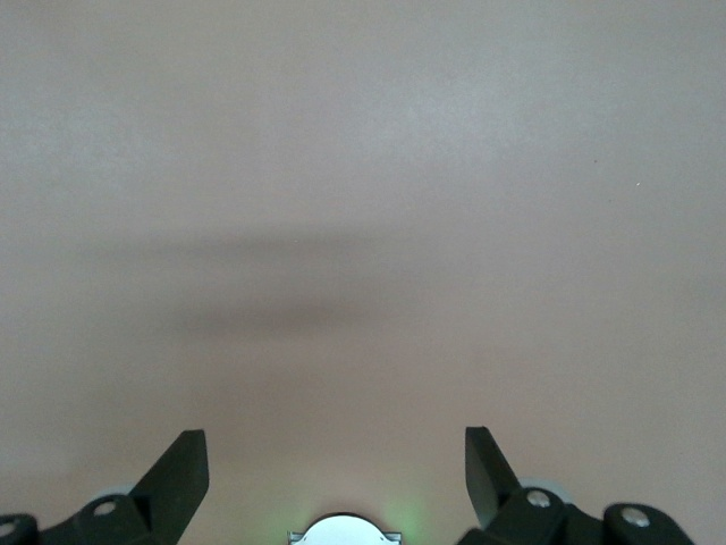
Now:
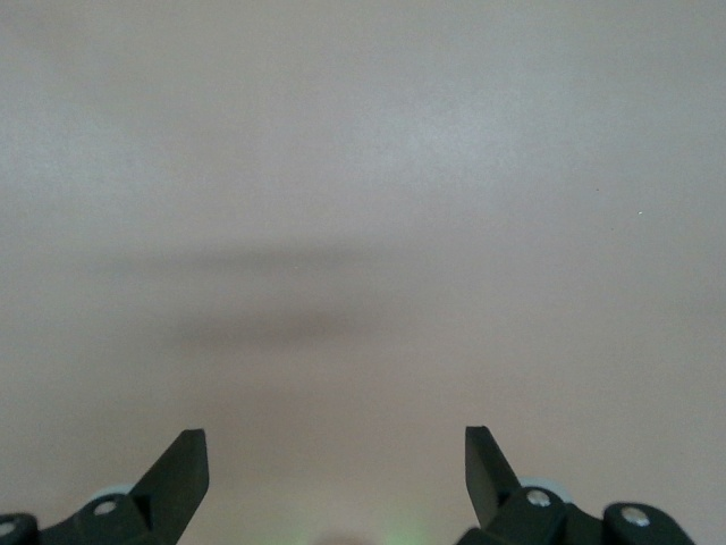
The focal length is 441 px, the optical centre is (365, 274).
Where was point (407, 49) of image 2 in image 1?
[405, 19]
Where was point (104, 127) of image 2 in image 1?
[103, 102]
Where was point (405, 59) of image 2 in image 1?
[403, 30]
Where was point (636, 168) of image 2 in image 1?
[635, 139]
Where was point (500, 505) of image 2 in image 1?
on the gripper
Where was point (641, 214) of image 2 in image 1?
[639, 185]
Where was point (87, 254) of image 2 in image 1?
[89, 230]
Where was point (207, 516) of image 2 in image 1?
[211, 487]
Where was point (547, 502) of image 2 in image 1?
on the gripper
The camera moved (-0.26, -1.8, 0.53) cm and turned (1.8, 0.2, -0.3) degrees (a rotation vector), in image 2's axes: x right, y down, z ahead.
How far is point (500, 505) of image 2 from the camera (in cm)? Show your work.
Match in image 1: it moves with the camera, so can't triangulate
Depth: about 11.5 cm
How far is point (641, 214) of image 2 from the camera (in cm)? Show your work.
Match in image 1: (639, 185)
Lens distortion: small
With the camera's turn undone = (639, 185) rotated by (-1.8, -0.2, 0.3) degrees = (636, 201)
Shift in y = 201 - 214 = -13 px
Pixels from centre = 201 - 274 = -73 px
Depth = (focal length * move down - pixels from centre * move ahead) / shift = (441 * (-1.8) - (-73) * 0.53) / (-13) = (-793.8 - (-38.69)) / (-13) = -755.11 / (-13) = 58.1 cm
